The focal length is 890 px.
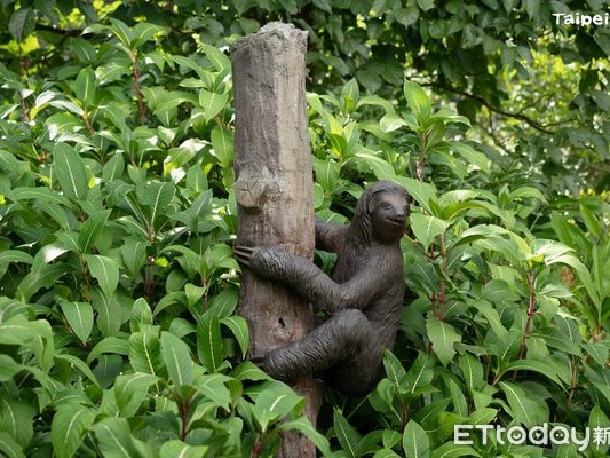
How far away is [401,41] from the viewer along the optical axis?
6.53 metres

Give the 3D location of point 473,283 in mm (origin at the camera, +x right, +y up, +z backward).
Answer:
(818, -264, -4331)

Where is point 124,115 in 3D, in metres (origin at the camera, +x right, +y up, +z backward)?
(-0.96, 0.61, -4.78)

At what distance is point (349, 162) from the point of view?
4.59 metres

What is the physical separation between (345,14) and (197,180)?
97.5 inches

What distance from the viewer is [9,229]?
3910 millimetres

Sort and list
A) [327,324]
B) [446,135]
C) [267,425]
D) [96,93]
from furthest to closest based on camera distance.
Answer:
[446,135] → [96,93] → [327,324] → [267,425]

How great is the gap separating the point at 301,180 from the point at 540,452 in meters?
1.48

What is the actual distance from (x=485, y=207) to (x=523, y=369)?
2.46ft

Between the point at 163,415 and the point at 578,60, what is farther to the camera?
the point at 578,60

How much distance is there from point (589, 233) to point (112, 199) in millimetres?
3004

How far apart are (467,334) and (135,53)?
240cm

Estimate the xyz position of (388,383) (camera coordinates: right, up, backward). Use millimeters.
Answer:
(338, -623, -3606)

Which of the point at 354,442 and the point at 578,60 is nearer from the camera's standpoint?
the point at 354,442

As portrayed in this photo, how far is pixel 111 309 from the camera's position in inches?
141

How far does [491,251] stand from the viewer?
4.16 meters

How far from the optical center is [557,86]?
914cm

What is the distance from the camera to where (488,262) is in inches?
161

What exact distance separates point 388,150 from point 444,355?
1471 mm

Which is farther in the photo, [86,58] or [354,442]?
[86,58]

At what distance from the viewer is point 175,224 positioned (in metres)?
4.10

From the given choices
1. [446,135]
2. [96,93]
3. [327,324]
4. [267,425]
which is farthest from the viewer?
[446,135]

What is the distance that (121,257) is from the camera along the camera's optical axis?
372 centimetres
